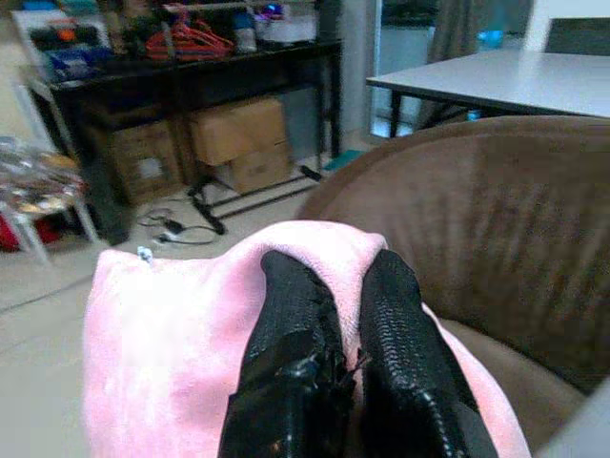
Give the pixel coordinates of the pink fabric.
(162, 363)
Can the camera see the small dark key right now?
no
